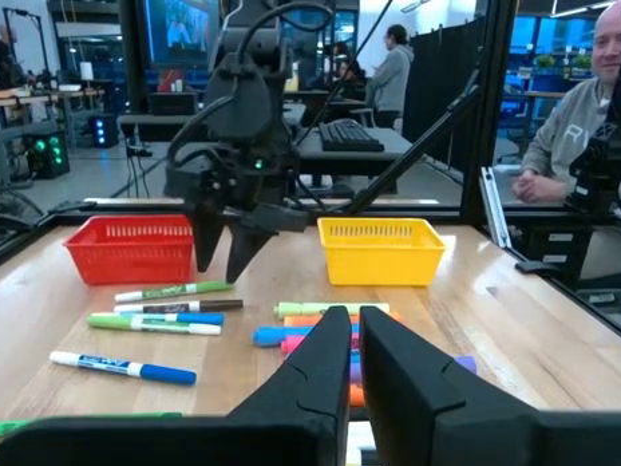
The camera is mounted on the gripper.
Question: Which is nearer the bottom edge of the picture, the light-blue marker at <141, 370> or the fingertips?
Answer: The light-blue marker at <141, 370> is closer to the bottom edge than the fingertips.

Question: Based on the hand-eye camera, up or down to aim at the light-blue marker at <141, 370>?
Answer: That's a move down.

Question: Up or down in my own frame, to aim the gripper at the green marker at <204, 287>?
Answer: Move the gripper down.

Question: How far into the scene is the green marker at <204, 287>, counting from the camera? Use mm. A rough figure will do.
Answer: Depth: 515 mm.

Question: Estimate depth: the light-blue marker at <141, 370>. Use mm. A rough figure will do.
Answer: 364 mm or so.

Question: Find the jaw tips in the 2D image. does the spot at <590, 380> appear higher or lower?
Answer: In the 2D image, the spot at <590, 380> appears lower than the jaw tips.

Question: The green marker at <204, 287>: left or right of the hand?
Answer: Left, no doubt.

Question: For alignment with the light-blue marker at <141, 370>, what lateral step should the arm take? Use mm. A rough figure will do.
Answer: Looks like 151 mm to the left.

